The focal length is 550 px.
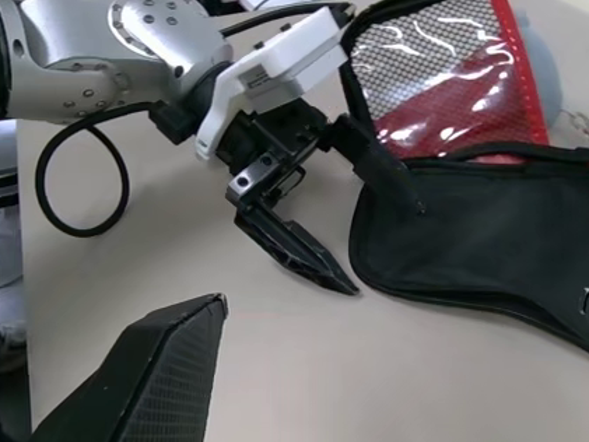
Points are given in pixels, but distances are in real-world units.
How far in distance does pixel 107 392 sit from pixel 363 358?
211mm

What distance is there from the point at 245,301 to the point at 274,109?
0.344 ft

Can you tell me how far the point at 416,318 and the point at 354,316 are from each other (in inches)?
1.28

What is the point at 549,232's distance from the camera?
320 mm

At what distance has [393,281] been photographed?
30.1 centimetres

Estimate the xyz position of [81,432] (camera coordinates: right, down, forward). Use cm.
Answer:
(-2.4, 2.4, 6.3)

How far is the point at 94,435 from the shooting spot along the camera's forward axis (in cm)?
6.2

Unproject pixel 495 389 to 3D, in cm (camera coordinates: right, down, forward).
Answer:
(9.5, 7.9, 24.7)

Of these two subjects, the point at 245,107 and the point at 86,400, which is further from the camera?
the point at 245,107

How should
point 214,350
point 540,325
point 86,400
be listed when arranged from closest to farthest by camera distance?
point 86,400, point 214,350, point 540,325

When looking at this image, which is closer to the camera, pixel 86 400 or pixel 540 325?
pixel 86 400

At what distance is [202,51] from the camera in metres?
0.305

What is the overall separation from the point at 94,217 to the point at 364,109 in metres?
0.188

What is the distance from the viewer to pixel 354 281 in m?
0.307

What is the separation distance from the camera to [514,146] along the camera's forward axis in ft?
1.210

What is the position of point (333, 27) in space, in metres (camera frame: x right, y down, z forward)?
(0.020, -0.096, 0.280)

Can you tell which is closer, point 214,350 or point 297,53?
point 214,350

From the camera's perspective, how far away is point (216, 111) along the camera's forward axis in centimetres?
29.1

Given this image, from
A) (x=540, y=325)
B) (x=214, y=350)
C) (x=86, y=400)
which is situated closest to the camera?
(x=86, y=400)

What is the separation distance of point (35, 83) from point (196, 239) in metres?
0.117

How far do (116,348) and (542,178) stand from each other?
0.341 metres

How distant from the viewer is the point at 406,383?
253mm

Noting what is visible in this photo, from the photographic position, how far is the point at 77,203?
1.217 feet
